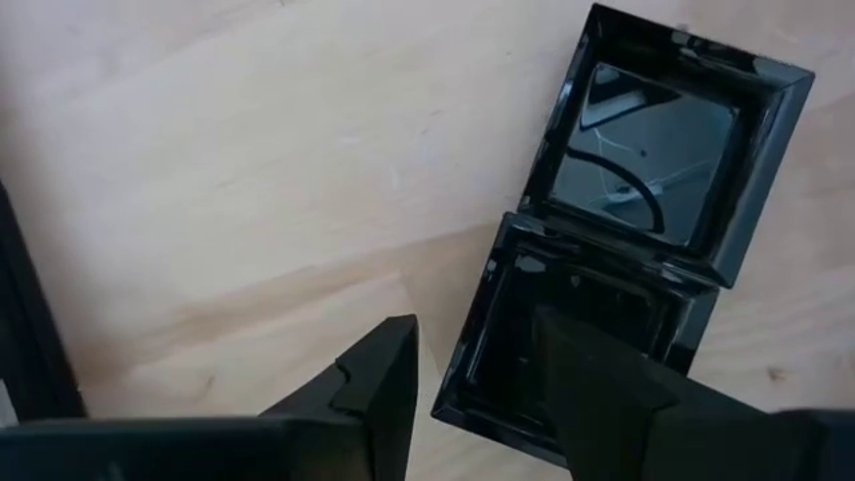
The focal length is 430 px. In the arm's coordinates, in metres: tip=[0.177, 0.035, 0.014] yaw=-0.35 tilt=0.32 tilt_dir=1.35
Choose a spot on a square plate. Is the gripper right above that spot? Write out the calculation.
Square plate: at (515, 321)
Going straight down, the gripper lands at: (468, 307)
Error right in the picture: about 0.015 m
Error up in the picture: about -0.005 m
Picture right, in the arm's axes = (cos(yaw), sin(yaw)) = (cos(-0.35), sin(-0.35)) = (0.939, -0.343)
Picture up, in the arm's axes = (-sin(yaw), cos(yaw)) = (0.343, 0.939)
Move = error right * picture right + error up * picture up = 0.015 * (0.939, -0.343) + (-0.005) * (0.343, 0.939) = (0.012, -0.010) m
New position = tip + move = (0.177, 0.035) + (0.012, -0.010) = (0.189, 0.025) m
Distance to move = sqrt(0.012^2 + (-0.010)^2) = 0.016 m
Lined up (within 0.02 m)? 0.016 < 0.02, so yes
